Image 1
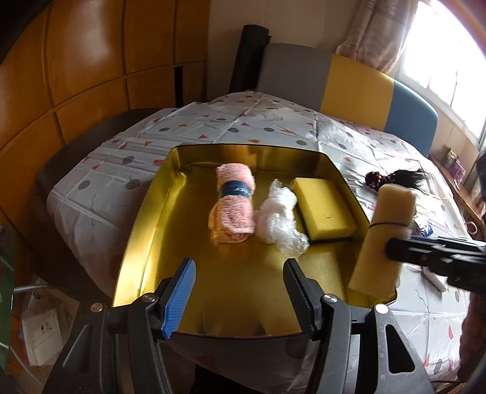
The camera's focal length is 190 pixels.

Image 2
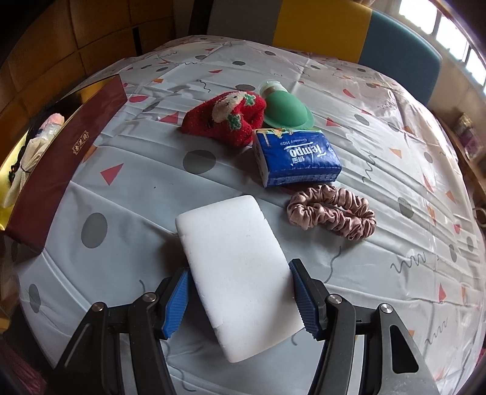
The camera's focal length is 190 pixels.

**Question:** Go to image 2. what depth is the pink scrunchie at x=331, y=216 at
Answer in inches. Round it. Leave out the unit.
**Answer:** 5

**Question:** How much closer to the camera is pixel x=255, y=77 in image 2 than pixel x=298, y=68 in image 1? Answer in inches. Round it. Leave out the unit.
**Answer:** 19

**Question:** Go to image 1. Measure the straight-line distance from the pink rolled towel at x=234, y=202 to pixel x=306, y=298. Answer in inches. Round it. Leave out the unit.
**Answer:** 6

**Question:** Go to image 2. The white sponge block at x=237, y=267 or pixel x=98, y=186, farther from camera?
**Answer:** pixel x=98, y=186

